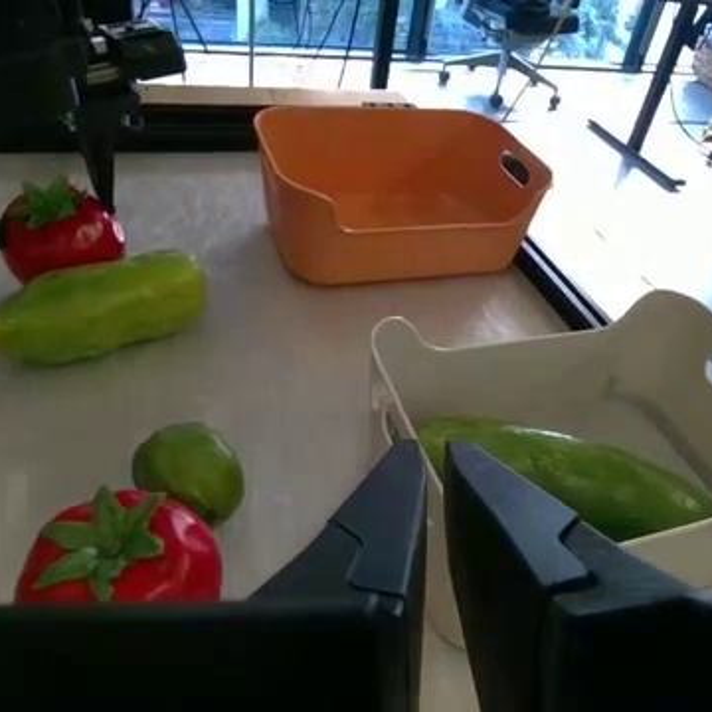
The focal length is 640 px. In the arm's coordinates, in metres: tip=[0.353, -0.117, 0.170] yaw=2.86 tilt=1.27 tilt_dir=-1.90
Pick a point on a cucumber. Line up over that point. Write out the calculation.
Cucumber: pixel (97, 307)
Going straight down, the gripper lands: below the image
Error right in the image: about -0.148 m
Error up in the image: about 0.216 m
Image right, in the arm's axes = (cos(yaw), sin(yaw)) = (cos(2.86), sin(2.86)) = (-0.961, 0.278)
Image up, in the arm's axes = (-sin(yaw), cos(yaw)) = (-0.278, -0.961)
Move = error right * image right + error up * image up = -0.148 * (-0.961, 0.278) + 0.216 * (-0.278, -0.961) = (0.082, -0.249) m
New position = tip + move = (0.353, -0.117) + (0.082, -0.249) = (0.435, -0.366) m
Length of the move = sqrt(0.082^2 + (-0.249)^2) = 0.262 m
Lined up to begin with (within 0.02 m)? 0.262 >= 0.02, so no
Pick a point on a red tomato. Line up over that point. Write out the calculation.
Red tomato: pixel (109, 556)
Going straight down, the gripper lands: below the image
Error right in the image: about -0.085 m
Error up in the image: about 0.050 m
Image right, in the arm's axes = (cos(yaw), sin(yaw)) = (cos(2.86), sin(2.86)) = (-0.961, 0.278)
Image up, in the arm's axes = (-sin(yaw), cos(yaw)) = (-0.278, -0.961)
Move = error right * image right + error up * image up = -0.085 * (-0.961, 0.278) + 0.050 * (-0.278, -0.961) = (0.068, -0.072) m
New position = tip + move = (0.353, -0.117) + (0.068, -0.072) = (0.421, -0.189) m
Length of the move = sqrt(0.068^2 + (-0.072)^2) = 0.099 m
Lined up to begin with (within 0.02 m)? 0.099 >= 0.02, so no
